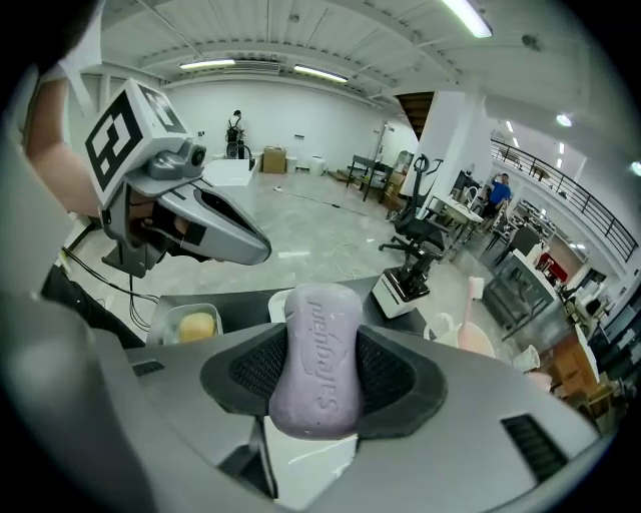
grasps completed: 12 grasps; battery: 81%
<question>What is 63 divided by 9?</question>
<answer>7</answer>
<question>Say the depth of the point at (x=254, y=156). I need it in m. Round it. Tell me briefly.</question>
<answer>About 3.5 m from the camera.</answer>
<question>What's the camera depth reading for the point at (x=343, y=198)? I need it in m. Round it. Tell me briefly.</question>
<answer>Close to 3.0 m.</answer>
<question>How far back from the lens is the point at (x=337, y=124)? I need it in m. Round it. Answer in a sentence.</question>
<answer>The camera is 3.9 m from the point at (x=337, y=124).</answer>
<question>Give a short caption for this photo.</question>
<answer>Gripper holding a bar of soap</answer>
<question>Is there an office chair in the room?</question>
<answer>Yes, there is a black office chair in the room.</answer>
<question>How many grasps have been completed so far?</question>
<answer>12 grasps have been completed.</answer>
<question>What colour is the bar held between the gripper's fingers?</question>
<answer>Pale purple</answer>
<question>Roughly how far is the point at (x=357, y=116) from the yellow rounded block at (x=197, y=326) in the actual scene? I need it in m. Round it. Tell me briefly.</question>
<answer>Estimated: 5.8 m.</answer>
